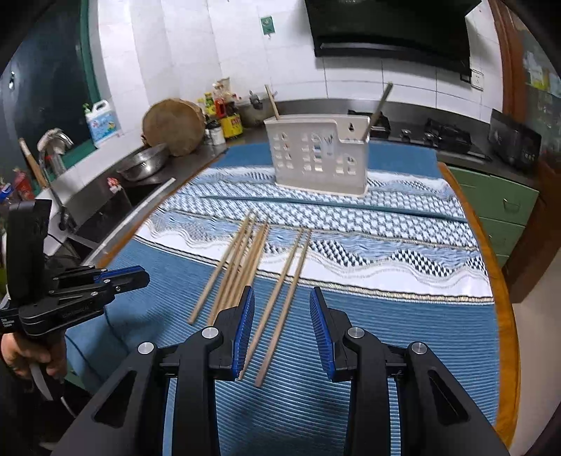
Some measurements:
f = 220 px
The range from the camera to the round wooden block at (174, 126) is 82.3 cm.
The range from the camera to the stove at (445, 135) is 69.7 cm.
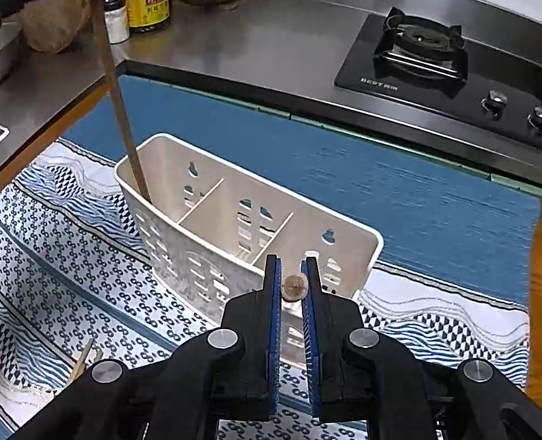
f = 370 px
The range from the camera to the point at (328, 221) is 24.8 cm.
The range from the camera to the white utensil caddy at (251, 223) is 29.8 cm.
